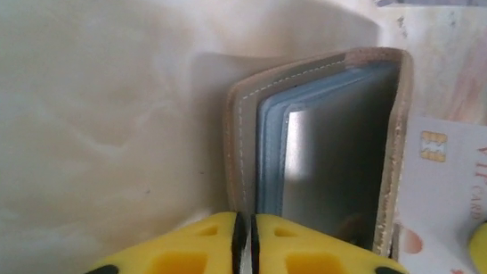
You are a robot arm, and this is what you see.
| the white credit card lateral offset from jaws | Right 0.076m |
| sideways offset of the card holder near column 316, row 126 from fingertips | Right 0.023m |
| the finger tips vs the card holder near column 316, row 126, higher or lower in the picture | Lower |
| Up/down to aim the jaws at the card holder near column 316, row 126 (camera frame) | Up |
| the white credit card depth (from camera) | 0.124m |
